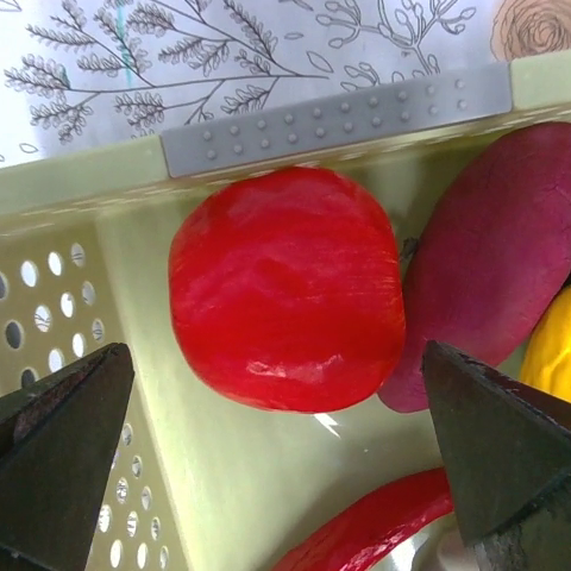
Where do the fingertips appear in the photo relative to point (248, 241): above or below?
Below.
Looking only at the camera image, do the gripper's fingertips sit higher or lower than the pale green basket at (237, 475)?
Higher.
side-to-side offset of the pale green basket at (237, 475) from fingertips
Left 1.8 centimetres.
